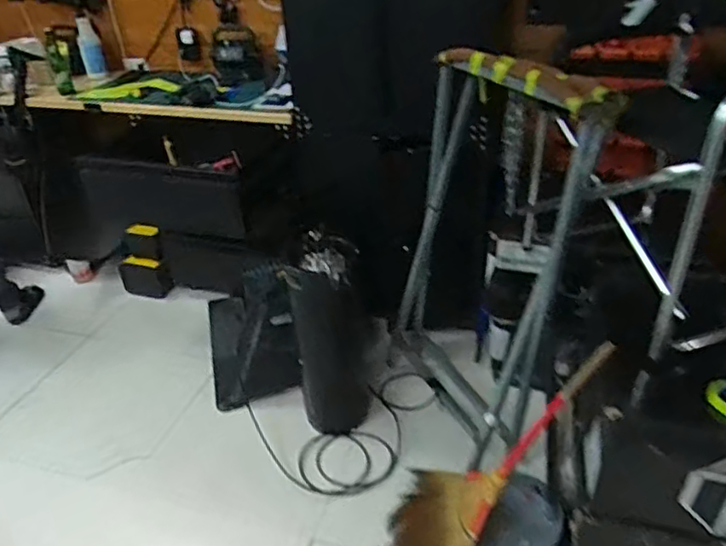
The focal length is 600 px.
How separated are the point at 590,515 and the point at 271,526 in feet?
2.908

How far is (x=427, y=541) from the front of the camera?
155.0 cm

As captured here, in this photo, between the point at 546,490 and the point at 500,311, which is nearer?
the point at 546,490

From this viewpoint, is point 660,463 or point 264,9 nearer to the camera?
point 660,463

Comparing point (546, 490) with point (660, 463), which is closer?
point (660, 463)

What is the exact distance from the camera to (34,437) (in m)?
2.052

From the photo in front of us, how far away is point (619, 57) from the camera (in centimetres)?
220.2

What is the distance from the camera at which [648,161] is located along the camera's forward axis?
83.92 inches

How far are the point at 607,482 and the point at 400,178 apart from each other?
111.9cm

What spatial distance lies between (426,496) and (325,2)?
1.518m

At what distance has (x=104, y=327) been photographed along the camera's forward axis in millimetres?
2550

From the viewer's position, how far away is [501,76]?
1.589 m

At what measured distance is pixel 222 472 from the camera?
1.864 metres

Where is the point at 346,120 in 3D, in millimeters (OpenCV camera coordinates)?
(-56, -513, 2024)

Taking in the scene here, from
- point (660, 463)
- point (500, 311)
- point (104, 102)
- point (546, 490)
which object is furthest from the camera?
point (104, 102)

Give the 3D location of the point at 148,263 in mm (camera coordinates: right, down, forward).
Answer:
(-971, -44, 2719)

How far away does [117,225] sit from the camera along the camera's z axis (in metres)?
2.548

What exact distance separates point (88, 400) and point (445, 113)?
5.346 feet

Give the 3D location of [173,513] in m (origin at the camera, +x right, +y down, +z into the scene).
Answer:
(-0.569, 0.720, 1.802)

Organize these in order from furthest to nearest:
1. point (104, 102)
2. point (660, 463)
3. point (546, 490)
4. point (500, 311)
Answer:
point (104, 102), point (500, 311), point (546, 490), point (660, 463)

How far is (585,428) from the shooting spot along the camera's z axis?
4.876 feet

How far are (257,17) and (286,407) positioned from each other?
63.13 inches

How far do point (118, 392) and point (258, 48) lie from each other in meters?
1.493
